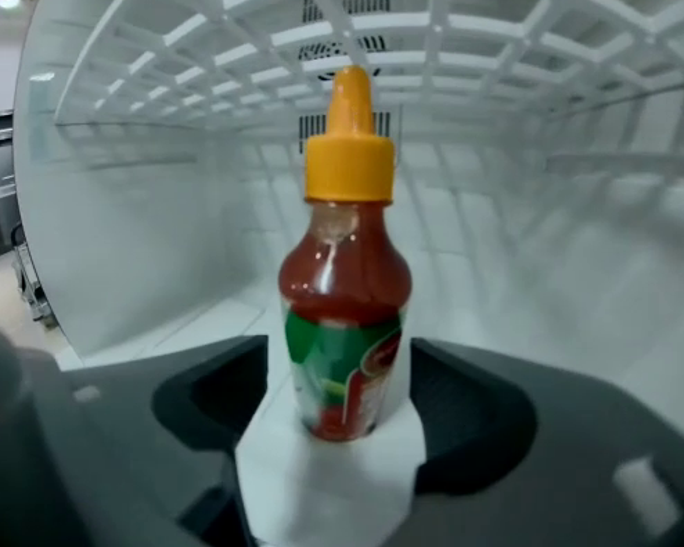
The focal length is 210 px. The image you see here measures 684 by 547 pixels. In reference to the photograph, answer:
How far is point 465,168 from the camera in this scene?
0.469 feet

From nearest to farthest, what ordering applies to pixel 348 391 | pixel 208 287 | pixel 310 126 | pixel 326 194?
pixel 326 194 < pixel 348 391 < pixel 310 126 < pixel 208 287

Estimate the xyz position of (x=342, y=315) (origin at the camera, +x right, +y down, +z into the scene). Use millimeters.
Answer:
(0, 13, 67)

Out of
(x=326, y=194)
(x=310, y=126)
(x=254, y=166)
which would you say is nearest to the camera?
(x=326, y=194)

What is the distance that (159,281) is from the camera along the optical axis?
18.0 cm

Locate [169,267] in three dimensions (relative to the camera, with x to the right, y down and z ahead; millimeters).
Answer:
(-186, 0, 188)

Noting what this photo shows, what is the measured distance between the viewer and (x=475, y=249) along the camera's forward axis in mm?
166

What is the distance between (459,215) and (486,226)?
0.086 ft

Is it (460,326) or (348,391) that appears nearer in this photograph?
(348,391)

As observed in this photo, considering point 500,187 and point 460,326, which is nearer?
point 500,187

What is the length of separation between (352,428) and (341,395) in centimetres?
5.3

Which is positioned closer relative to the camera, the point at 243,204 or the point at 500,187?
the point at 500,187

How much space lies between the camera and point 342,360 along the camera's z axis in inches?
2.88

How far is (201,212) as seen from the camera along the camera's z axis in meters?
0.211

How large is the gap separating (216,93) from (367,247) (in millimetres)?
143

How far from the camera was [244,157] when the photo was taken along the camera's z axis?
0.195m

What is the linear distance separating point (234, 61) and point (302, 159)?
0.122 m

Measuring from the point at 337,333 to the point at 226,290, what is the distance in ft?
0.755

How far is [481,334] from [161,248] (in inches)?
13.07

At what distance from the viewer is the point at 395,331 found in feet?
0.242

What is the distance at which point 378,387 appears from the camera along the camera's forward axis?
0.096m

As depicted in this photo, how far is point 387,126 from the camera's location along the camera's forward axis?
0.149 metres

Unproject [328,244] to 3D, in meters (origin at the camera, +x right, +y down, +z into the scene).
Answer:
(-0.004, -0.009, 0.068)
